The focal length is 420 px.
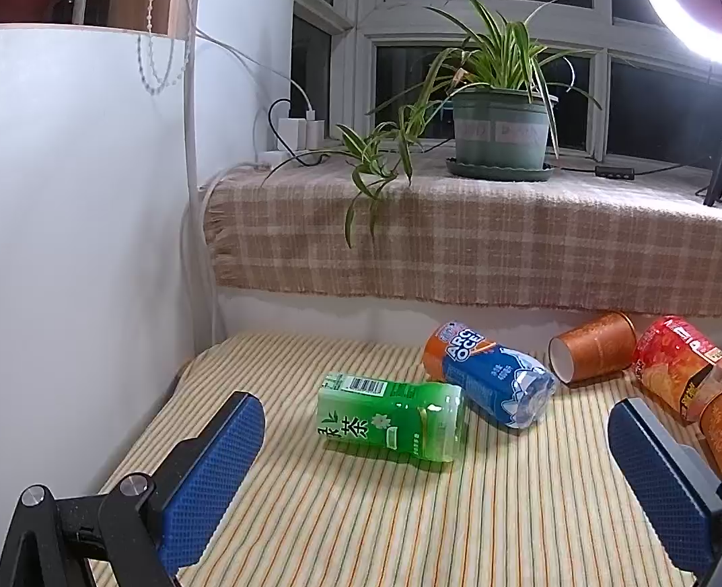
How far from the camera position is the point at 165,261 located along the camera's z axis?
476mm

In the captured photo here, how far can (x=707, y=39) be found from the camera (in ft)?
1.08

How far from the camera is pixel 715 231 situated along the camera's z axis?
346 mm

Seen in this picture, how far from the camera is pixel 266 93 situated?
638 mm

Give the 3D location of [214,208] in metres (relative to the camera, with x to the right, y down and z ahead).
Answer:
(-0.190, -0.106, 0.502)

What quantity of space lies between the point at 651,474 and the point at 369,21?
1.24 m

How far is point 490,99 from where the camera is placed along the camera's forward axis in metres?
0.46

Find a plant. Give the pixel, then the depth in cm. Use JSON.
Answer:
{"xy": [498, 63], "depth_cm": 45.1}

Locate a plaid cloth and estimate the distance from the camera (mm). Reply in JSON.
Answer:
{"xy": [525, 246], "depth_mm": 422}

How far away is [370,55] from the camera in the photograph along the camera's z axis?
1051 millimetres

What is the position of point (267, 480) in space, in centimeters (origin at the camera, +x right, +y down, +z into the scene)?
(-8.2, 15.3, 31.3)

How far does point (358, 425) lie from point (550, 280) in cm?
26.9

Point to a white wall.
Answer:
(27, 225)

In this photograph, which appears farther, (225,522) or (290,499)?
(290,499)

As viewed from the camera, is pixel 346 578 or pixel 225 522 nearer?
pixel 346 578

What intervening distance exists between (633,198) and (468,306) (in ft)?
0.80

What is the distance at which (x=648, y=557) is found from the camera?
0.636ft

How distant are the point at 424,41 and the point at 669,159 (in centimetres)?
81.8

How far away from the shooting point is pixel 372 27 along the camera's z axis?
1.01 m

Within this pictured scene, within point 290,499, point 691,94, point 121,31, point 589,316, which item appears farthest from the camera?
point 691,94
